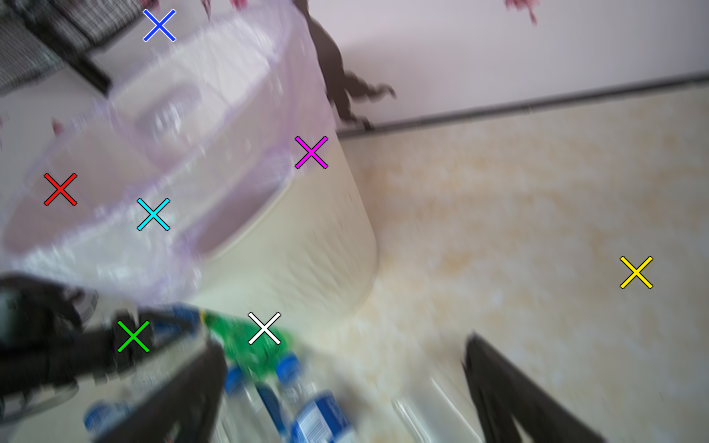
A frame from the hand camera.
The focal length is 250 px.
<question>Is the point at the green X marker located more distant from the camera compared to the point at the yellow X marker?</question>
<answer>yes</answer>
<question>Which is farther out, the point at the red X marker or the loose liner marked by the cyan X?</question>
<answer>the point at the red X marker</answer>
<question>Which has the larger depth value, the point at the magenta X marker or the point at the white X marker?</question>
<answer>the point at the white X marker</answer>
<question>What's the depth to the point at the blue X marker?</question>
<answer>0.512 m</answer>
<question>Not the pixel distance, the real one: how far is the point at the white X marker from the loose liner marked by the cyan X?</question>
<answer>0.269 m</answer>
